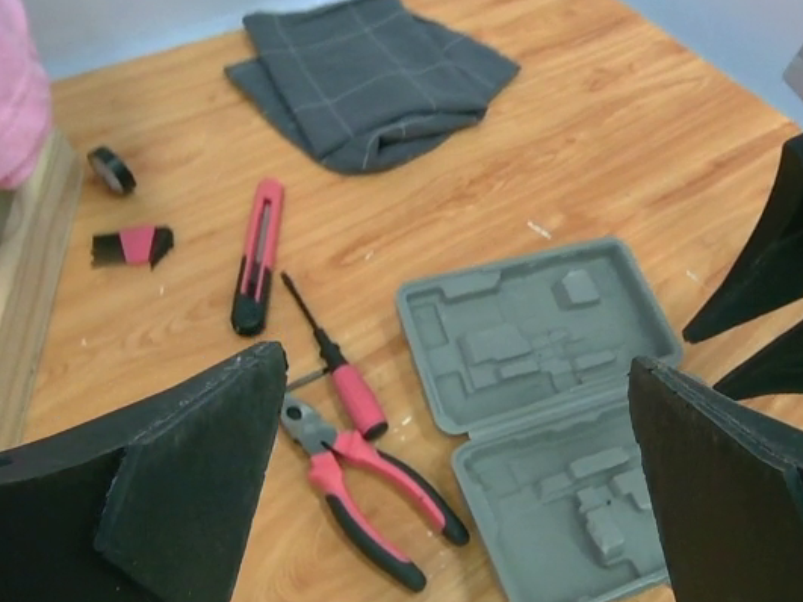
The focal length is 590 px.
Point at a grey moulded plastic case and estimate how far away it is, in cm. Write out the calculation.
Location: (527, 342)
Edge pixels: (510, 258), (637, 592)
Span in the image = sqrt((637 - 510)**2 + (592 - 258)**2) = 357 px
Actual span ~ 25.1 cm
Depth = focal length * actual span / span in the image = 590 * 25.1 / 357 = 41.5 cm
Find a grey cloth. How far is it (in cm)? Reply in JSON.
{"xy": [365, 82], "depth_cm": 59.4}
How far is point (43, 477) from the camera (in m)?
0.066
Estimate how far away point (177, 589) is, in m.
0.096
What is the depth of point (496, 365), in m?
0.439
